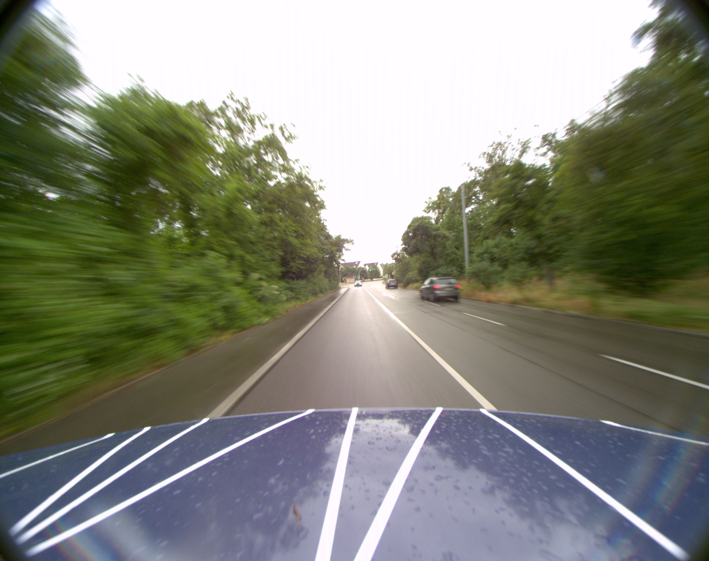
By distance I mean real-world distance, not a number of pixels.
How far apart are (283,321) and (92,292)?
6120mm

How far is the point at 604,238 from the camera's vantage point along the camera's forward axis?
7434 millimetres

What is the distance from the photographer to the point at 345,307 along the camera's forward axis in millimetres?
15305

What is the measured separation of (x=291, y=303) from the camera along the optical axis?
1513 centimetres

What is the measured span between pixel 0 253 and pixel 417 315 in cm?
1078

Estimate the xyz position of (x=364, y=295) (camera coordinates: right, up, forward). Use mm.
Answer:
(853, -1223, 25755)

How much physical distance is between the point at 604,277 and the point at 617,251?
87 centimetres

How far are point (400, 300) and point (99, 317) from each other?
1606 cm

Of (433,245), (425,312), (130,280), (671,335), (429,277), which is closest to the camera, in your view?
(130,280)

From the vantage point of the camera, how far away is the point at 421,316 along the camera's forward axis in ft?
35.3

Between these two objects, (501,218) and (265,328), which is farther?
(501,218)

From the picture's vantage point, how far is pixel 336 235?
4380 centimetres

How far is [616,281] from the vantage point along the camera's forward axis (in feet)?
25.8

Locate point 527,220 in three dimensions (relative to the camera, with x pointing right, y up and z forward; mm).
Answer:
(8287, 3007, 12024)

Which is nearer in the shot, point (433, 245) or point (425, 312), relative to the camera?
point (425, 312)

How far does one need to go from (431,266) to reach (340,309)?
1503 cm

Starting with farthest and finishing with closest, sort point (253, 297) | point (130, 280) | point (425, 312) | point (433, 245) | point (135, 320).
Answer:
point (433, 245), point (425, 312), point (253, 297), point (130, 280), point (135, 320)

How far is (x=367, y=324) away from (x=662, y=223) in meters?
8.62

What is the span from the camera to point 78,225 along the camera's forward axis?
380 cm

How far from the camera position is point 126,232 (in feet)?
19.6

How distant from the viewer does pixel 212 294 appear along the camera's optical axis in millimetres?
7022

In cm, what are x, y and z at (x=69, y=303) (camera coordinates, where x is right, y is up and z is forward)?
(-401, -28, 348)

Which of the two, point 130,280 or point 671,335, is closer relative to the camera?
point 130,280
